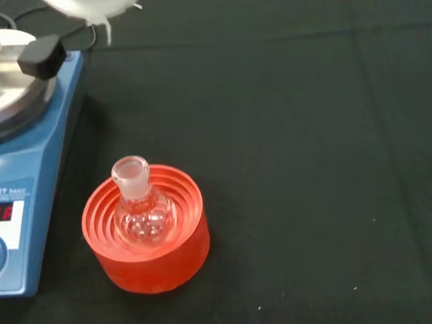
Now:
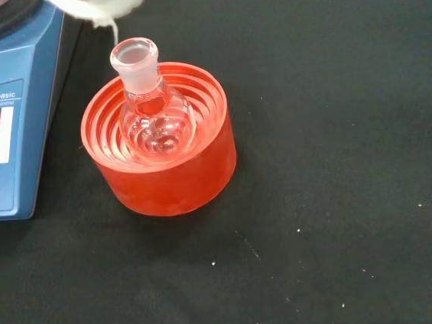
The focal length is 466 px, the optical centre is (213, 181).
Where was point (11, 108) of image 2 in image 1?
[21, 202]
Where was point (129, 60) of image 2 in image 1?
[126, 175]
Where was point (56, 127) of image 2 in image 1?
[56, 212]
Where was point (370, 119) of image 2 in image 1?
[318, 212]
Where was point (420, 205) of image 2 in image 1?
[355, 287]
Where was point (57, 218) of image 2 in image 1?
[57, 294]
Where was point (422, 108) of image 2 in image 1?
[359, 204]
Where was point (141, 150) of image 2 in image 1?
[131, 238]
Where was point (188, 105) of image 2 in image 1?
[171, 203]
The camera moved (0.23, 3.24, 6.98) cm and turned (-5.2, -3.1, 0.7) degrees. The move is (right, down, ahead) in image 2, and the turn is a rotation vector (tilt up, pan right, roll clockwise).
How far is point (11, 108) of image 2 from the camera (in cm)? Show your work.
Match in image 1: (21, 202)
Lens distortion: small
With the camera's turn undone = (21, 202) rotated by (5.2, 3.1, -0.7) degrees = (50, 162)
Parallax in y = 162 − 108 = 54 px
Pixels from centre = 162 − 181 = -19 px
Depth = (focal length × move down − pixels from centre × move ahead) / parallax = (466 × 3.24 − (-19) × 6.98) / 54 = (1509.84 − (-132.62)) / 54 = 1642.46 / 54 = 30.4 cm
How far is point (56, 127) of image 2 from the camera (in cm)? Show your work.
Match in image 1: (56, 212)
Lens distortion: small
With the camera's turn undone = (56, 212) rotated by (5.2, 3.1, -0.7) degrees = (84, 171)
Parallax in y = 171 − 127 = 44 px
Pixels from centre = 171 − 181 = -10 px
Depth = (focal length × move down − pixels from centre × move ahead) / parallax = (466 × 3.24 − (-10) × 6.98) / 44 = (1509.84 − (-69.8)) / 44 = 1579.64 / 44 = 35.9 cm
